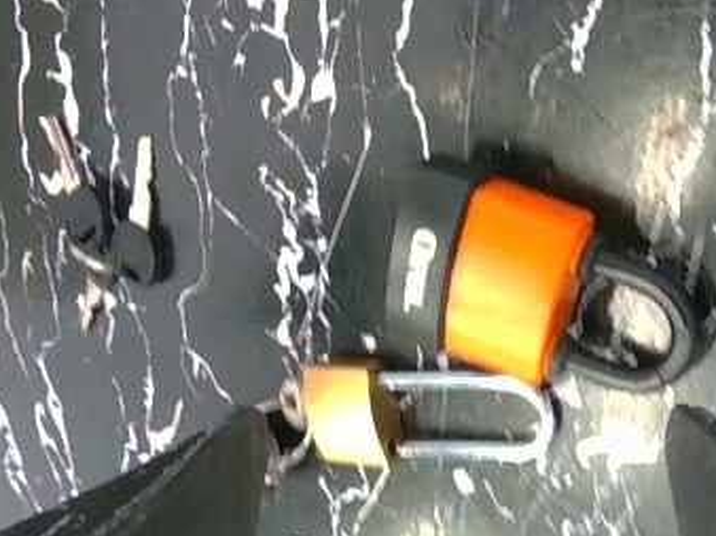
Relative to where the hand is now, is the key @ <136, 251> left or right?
left
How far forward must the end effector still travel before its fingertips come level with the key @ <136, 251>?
12.2 centimeters
